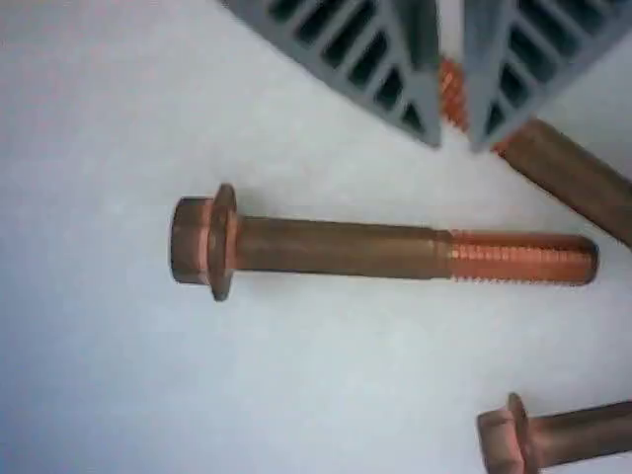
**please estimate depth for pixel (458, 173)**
208 millimeters

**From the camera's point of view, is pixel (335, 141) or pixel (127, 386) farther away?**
pixel (335, 141)

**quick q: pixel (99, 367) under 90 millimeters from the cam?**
no

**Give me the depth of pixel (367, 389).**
180 millimeters

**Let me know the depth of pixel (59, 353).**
178 millimeters

